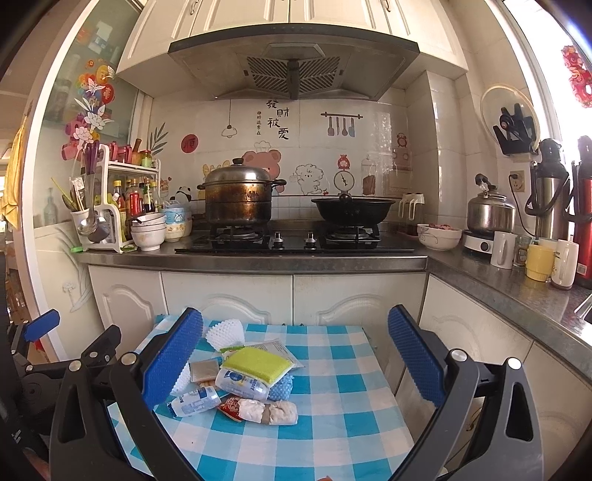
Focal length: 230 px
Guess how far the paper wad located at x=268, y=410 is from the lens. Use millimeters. about 299 millimeters
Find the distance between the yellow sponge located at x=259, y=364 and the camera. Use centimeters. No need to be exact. about 39 centimeters
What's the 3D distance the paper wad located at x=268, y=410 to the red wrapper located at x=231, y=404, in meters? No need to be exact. about 0.07 meters
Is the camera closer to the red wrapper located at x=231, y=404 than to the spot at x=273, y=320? yes
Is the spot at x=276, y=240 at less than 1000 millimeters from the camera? yes
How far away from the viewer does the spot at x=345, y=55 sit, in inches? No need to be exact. about 25 inches
